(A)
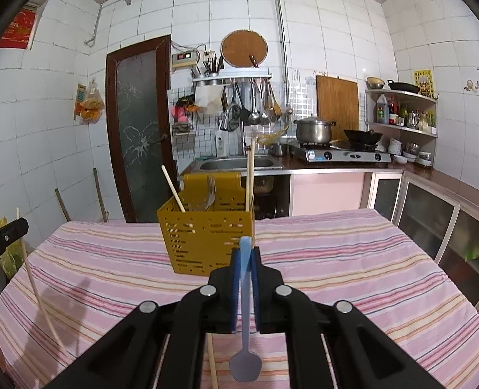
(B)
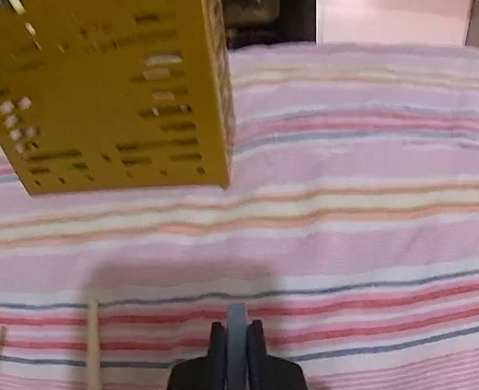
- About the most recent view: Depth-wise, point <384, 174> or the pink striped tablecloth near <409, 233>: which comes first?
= pink striped tablecloth near <409, 233>
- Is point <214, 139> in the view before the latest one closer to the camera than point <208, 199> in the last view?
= no
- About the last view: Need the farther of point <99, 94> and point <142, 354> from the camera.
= point <99, 94>
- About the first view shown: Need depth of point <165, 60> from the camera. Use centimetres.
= 125
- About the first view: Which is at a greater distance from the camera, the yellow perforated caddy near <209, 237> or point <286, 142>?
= point <286, 142>
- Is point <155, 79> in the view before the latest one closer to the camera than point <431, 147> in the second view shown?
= no
